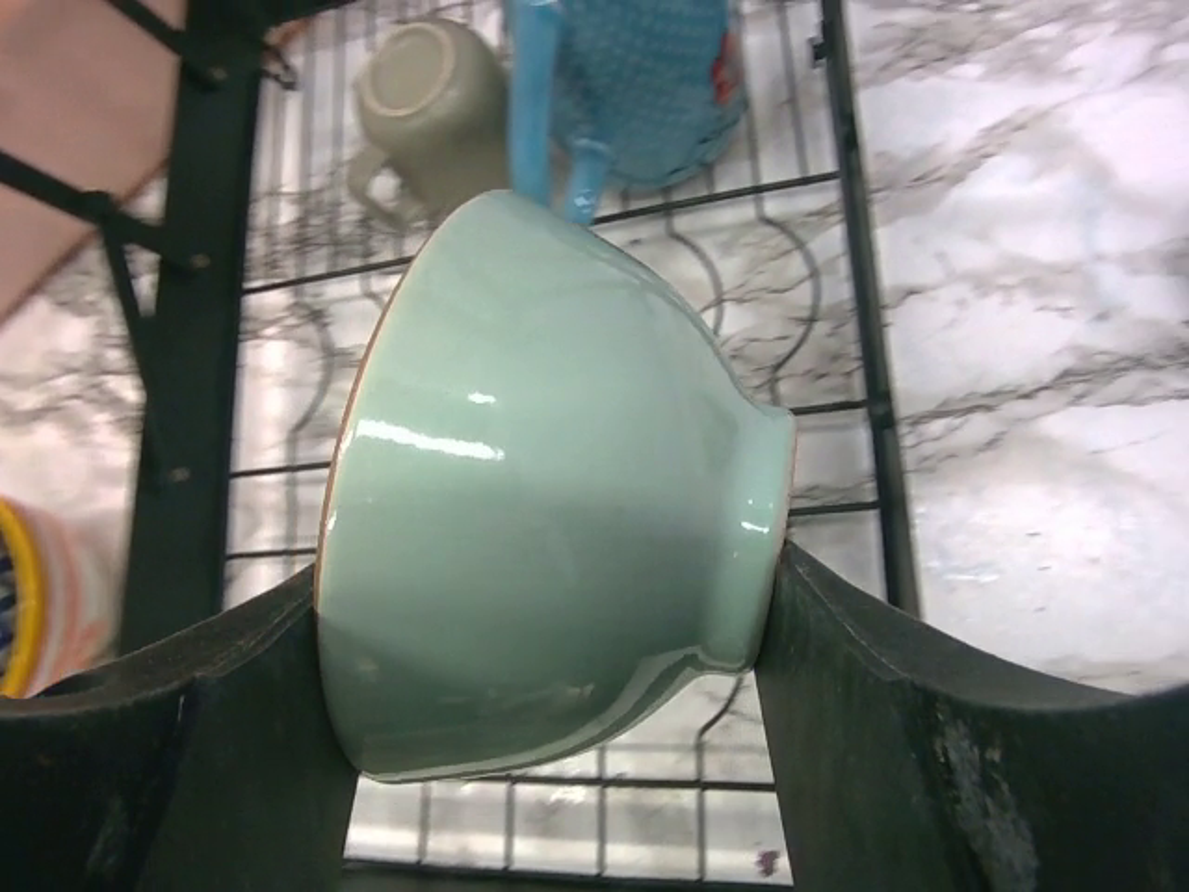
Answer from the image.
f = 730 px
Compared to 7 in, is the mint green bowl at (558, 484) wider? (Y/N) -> N.
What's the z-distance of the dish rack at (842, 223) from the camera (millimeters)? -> Roughly 293 mm.
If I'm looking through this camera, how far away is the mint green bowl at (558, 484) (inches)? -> Estimated at 4.1 in.
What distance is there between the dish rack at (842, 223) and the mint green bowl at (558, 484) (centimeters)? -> It's about 23.7 cm.
